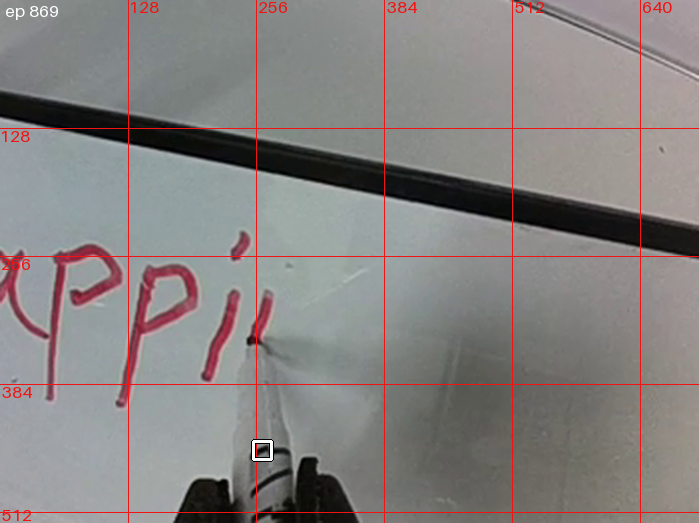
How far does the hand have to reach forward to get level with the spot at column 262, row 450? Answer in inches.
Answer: 0.5 inches
